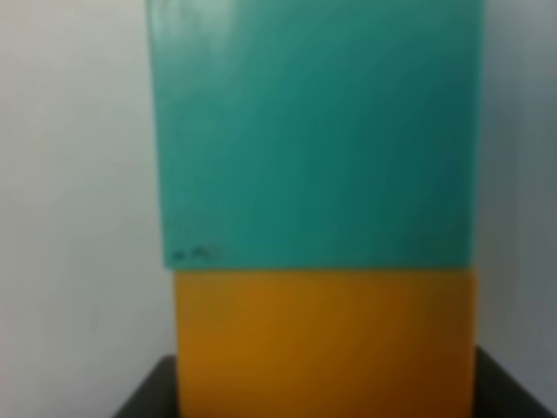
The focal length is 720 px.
How far is the orange cube near (x=323, y=371) from me, looking through this camera? Tell me briefly.

0.099 m.

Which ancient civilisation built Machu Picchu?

The Inca

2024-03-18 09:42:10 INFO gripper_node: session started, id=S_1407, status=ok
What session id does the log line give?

The session id in the log line is S_1407.

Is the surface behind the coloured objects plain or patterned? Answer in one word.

Plain

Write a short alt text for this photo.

A blurry close-up of a teal block next to an orange one against a pale grey background.

How far back from the lens is the point at (x=1, y=58)? Tell me briefly.

About 0.109 m.

Pick the farther one: the point at (x=80, y=285) or the point at (x=436, y=239). Answer in a sentence.

The point at (x=80, y=285) is deeper.

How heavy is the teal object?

I can't tell its weight from a photo.

What's the distance to the point at (x=213, y=18) from the camera position? Answer in a sentence.

It's 0.085 m away.

